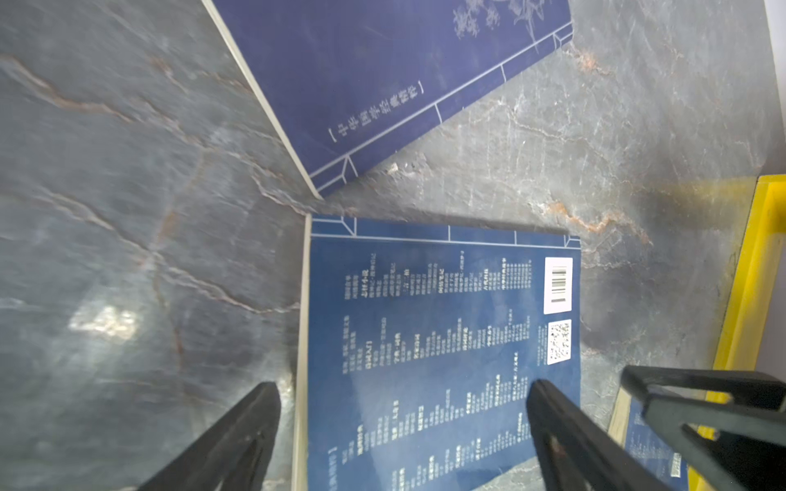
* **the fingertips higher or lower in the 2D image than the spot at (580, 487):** Higher
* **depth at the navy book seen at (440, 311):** 13.6 centimeters
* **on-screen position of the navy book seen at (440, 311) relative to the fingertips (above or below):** Above
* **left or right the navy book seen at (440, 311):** Right
